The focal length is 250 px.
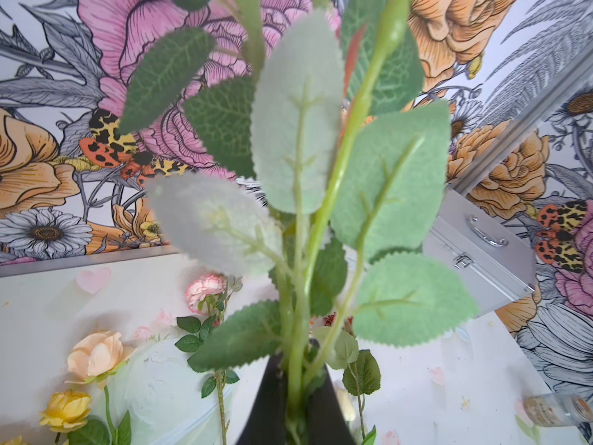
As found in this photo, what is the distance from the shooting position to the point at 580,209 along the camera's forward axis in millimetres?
558

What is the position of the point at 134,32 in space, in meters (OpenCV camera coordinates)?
(-0.175, -0.192, 0.264)

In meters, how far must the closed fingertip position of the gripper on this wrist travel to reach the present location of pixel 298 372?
0.02

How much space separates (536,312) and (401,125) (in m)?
0.87

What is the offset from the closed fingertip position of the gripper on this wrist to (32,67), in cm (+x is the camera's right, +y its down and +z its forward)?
(-27.8, -20.1, 16.1)

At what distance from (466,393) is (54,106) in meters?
0.83

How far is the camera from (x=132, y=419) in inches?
14.59

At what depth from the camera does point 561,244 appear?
1.955 ft

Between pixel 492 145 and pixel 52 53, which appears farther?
pixel 492 145

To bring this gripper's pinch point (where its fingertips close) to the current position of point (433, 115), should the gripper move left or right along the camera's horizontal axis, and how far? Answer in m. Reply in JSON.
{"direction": "right", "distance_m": 0.036}

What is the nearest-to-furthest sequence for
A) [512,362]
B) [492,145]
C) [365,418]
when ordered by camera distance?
1. [365,418]
2. [512,362]
3. [492,145]

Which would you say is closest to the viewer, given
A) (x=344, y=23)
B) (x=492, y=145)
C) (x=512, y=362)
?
(x=344, y=23)

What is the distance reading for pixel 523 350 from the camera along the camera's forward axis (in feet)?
2.27

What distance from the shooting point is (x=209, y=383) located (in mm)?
413

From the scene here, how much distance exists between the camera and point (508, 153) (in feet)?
2.19

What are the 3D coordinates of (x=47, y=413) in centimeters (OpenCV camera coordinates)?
(-31.7, 22.8, 32.4)

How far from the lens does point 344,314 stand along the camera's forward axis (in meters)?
0.07

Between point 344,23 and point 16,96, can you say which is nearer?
point 344,23

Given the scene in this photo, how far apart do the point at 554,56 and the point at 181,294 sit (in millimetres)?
881

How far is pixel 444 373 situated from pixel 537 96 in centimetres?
63.6

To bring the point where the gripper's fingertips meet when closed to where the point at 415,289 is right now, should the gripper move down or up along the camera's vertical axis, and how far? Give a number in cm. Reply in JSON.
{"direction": "up", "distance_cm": 2.9}

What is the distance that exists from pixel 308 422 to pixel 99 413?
461 mm

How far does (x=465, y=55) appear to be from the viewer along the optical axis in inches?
16.95

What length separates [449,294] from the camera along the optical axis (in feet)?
0.24

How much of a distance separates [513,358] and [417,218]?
0.80 meters

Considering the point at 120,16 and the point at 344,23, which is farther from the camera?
the point at 120,16

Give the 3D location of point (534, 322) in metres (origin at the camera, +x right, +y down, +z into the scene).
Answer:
(0.624, 0.245, 0.661)
